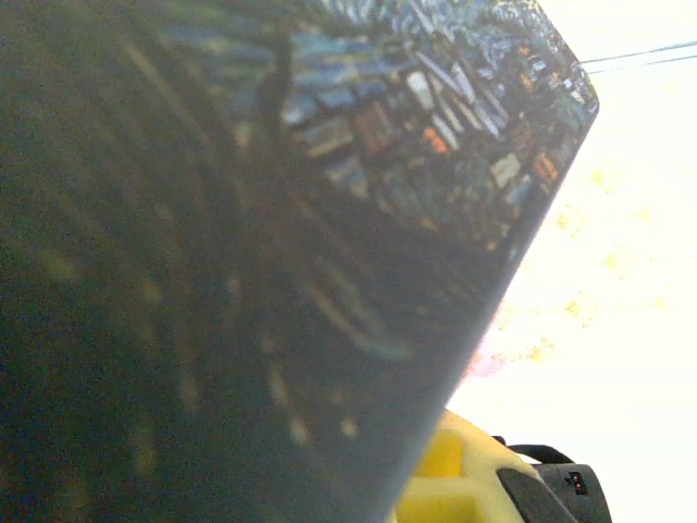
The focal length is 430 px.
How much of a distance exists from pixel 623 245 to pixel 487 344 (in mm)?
262

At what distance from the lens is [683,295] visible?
63.0 centimetres

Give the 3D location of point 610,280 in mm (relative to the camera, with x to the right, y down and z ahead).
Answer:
(414, 28, 659)

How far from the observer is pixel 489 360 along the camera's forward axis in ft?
2.218

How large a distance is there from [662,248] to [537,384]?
0.282m

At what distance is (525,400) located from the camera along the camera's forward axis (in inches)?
25.63

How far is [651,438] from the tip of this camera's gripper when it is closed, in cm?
70.5

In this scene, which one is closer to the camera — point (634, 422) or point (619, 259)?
point (634, 422)

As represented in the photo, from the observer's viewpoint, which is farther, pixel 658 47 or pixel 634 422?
pixel 658 47

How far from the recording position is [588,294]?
0.662 meters

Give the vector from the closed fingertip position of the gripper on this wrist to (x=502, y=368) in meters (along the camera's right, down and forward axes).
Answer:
(0.249, 0.132, 0.575)

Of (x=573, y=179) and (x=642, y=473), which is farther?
(x=573, y=179)

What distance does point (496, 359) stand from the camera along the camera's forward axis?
2.212 ft

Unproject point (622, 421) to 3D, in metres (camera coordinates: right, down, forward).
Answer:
(0.405, 0.230, 0.616)

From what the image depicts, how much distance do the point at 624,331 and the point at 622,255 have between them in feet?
0.386

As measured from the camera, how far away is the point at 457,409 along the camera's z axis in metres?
0.671

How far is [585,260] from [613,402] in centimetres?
21.5

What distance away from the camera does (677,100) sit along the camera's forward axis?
680 millimetres

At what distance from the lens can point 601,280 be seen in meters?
0.662

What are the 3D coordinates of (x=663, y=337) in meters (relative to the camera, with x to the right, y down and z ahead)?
(0.473, 0.110, 0.625)

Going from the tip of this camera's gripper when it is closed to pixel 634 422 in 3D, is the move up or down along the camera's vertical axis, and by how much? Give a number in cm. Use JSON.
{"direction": "down", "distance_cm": 19.6}

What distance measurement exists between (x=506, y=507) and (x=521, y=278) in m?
0.692

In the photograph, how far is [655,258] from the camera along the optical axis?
2.130 feet

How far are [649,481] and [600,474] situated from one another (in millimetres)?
61
